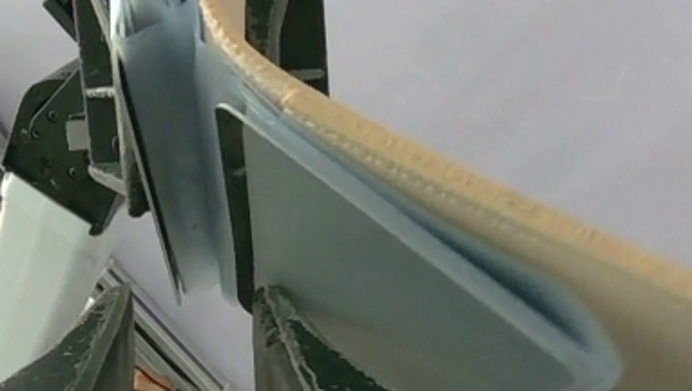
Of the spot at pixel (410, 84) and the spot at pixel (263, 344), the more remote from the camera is the spot at pixel (410, 84).
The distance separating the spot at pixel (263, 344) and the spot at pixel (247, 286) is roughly 0.042 metres.
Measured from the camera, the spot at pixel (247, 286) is 0.157 metres away.
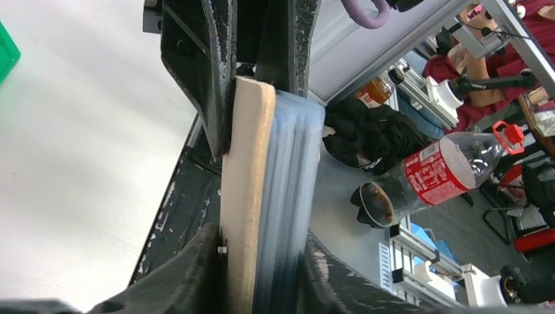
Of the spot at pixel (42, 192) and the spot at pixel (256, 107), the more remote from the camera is the spot at pixel (42, 192).
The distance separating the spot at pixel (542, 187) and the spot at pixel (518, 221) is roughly 0.689 metres.
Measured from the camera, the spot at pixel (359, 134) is 0.881 metres away.
